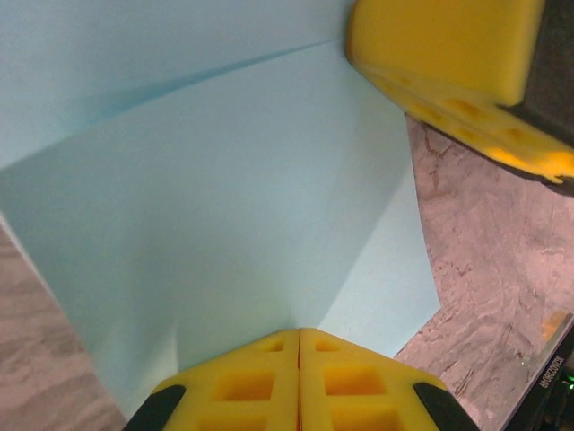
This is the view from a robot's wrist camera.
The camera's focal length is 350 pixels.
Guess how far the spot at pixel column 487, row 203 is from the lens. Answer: 0.156 m
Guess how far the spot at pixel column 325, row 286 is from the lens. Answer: 0.098 m
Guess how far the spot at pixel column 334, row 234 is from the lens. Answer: 0.097 m
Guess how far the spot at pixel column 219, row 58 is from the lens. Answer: 0.067 m
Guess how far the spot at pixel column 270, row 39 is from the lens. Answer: 0.073 m
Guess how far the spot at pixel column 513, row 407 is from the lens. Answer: 0.252 m
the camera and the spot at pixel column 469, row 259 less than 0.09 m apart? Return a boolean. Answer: false
